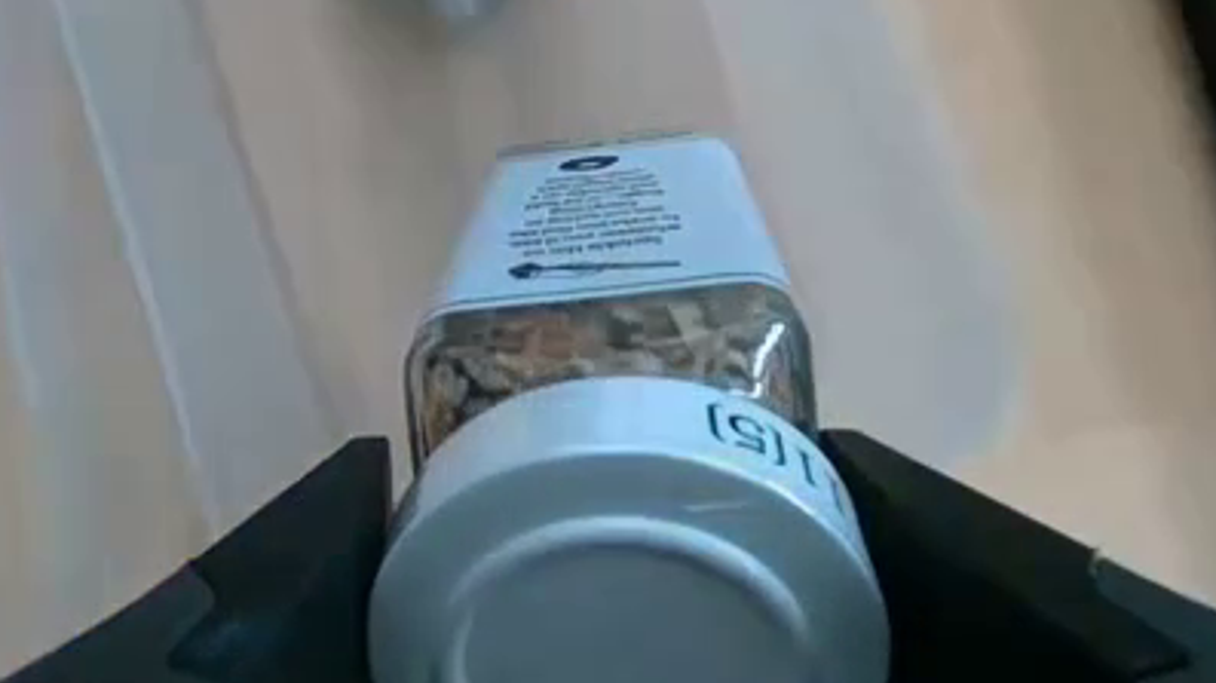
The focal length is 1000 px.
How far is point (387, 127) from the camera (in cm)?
24.3
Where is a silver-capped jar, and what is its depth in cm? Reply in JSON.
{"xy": [608, 353], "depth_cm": 9.4}
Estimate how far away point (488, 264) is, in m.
0.11
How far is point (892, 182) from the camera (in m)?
0.23
